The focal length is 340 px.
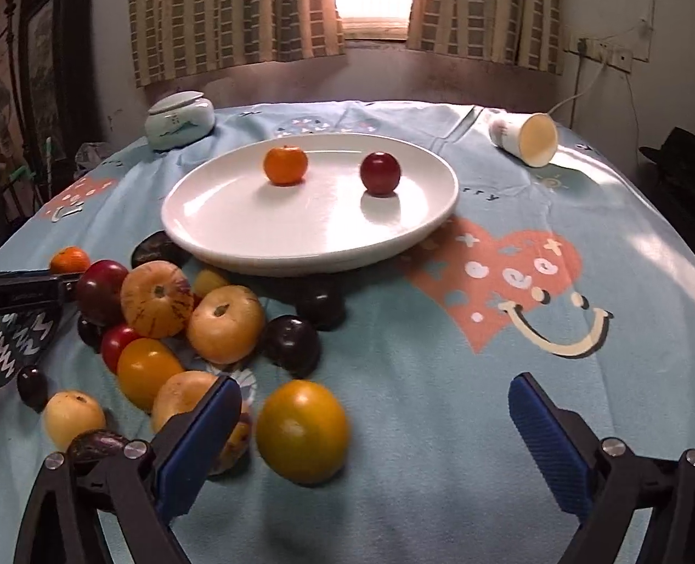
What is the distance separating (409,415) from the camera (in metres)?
0.148

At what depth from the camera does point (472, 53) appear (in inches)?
28.54

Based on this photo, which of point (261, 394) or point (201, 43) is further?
point (201, 43)

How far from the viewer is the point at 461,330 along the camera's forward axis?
7.27 inches

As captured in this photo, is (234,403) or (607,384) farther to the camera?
(607,384)

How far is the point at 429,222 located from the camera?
0.676 feet

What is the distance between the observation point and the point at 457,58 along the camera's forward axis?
2.814 ft

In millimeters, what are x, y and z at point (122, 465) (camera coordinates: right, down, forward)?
(-57, 44, 60)

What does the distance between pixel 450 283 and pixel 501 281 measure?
0.119 ft

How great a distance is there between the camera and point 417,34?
75.4 cm

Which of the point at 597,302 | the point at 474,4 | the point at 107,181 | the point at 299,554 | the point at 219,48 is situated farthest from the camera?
the point at 219,48

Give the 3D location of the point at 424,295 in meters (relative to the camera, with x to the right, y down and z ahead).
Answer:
(0.049, 0.008, 0.209)

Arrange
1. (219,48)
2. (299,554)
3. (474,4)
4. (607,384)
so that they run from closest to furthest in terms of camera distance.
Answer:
1. (299,554)
2. (607,384)
3. (474,4)
4. (219,48)

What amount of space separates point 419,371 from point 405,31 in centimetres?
107.9

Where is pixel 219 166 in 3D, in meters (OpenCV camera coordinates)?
(-0.141, -0.124, 0.332)

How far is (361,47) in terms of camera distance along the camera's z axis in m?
0.905

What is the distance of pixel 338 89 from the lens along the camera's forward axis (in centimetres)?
101.5

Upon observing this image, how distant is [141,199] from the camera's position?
355 mm

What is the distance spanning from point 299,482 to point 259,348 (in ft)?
0.276

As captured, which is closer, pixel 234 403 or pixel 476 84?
pixel 234 403

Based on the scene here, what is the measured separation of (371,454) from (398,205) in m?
0.211

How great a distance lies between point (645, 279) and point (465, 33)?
85.1cm

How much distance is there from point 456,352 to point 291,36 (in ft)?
3.472
